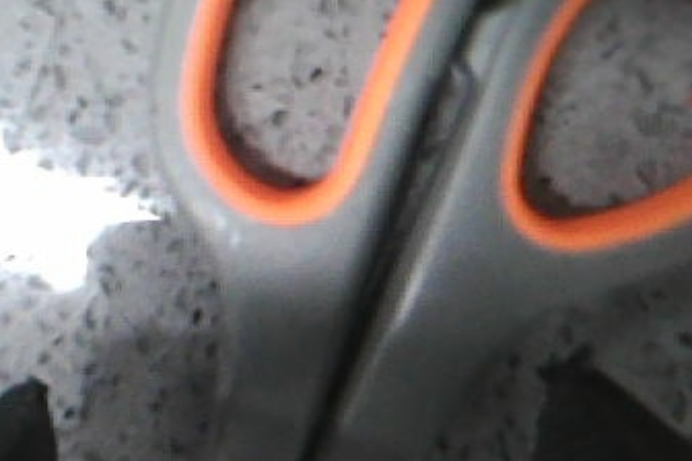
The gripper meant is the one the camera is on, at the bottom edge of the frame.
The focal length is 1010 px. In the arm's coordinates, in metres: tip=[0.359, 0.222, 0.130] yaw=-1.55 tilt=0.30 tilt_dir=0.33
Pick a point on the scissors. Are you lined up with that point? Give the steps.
Scissors: at (357, 219)
Spot straight below the gripper: (312, 430)
Offset right in the picture ≈ 0.007 m
Offset up in the picture ≈ 0.027 m
Picture right, in the arm's axes = (cos(yaw), sin(yaw)) = (cos(-1.55), sin(-1.55)) = (0.021, -1.000)
Picture up, in the arm's axes = (-sin(yaw), cos(yaw)) = (1.000, 0.021)
Move = offset right · picture right + offset up · picture up = 0.007 · (0.021, -1.000) + 0.027 · (1.000, 0.021) = (0.027, -0.006) m
Target = tip + move = (0.359, 0.222) + (0.027, -0.006) = (0.386, 0.216) m
Length of the move = √(0.027² + (-0.006)²) = 0.028 m
Lined up (within 0.02 m)? 0.028 ≥ 0.02, so no
